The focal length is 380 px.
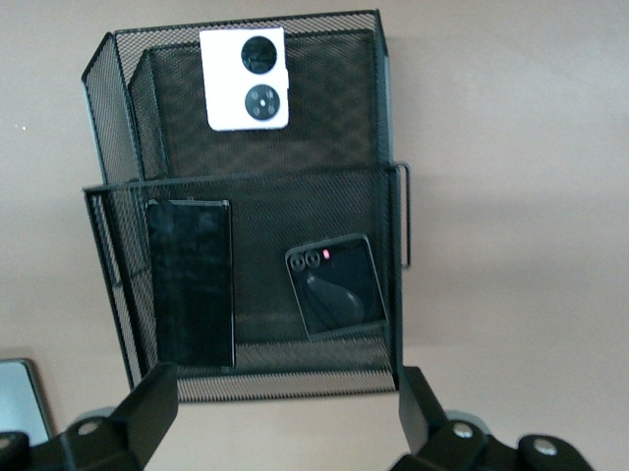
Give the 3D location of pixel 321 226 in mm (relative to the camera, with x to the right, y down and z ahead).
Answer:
(6, -13, 444)

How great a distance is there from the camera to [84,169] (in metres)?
0.444

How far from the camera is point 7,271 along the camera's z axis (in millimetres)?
479

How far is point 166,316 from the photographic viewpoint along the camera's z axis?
33.5 centimetres

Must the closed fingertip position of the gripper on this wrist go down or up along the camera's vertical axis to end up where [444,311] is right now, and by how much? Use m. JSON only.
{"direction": "down", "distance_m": 0.034}

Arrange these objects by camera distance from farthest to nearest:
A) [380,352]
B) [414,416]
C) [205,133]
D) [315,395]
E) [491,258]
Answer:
[491,258] > [205,133] > [380,352] > [315,395] > [414,416]

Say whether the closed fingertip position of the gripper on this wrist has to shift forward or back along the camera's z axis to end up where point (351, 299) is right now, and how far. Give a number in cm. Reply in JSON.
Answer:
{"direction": "forward", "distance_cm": 15.9}

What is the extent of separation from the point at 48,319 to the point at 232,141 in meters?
0.342

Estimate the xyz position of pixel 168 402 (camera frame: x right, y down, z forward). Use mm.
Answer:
(-56, 62, 142)

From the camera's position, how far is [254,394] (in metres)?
0.341

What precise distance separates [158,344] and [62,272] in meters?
0.229

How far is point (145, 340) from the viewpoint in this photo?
1.174 feet

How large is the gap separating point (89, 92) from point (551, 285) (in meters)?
0.532

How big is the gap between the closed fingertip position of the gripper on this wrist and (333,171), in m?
0.175

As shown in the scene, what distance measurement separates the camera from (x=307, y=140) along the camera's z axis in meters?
0.428

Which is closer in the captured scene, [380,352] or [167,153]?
[380,352]

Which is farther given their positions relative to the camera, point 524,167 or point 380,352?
point 524,167

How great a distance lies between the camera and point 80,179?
0.447 metres

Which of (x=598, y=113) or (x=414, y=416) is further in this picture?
(x=598, y=113)

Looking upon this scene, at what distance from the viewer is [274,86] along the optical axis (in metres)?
0.339

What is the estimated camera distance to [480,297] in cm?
47.3

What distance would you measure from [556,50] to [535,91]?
1.75 inches

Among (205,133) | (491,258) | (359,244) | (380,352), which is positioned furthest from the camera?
(491,258)

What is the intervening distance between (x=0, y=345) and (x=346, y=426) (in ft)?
1.578

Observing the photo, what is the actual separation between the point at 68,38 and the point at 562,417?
2.522ft

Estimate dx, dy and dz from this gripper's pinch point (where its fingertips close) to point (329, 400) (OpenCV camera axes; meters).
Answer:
(0.028, 0.164, 0.353)

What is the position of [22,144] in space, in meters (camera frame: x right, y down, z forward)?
(-0.343, -0.108, 0.438)
